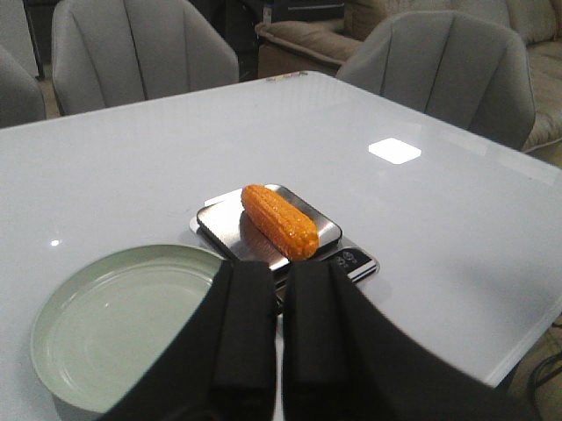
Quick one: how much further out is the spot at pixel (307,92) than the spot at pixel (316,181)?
About 34.9 centimeters.

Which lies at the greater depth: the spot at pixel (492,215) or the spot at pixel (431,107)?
The spot at pixel (431,107).

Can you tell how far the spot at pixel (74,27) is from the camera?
About 105.1 centimeters.

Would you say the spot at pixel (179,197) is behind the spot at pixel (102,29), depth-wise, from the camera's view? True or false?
False.

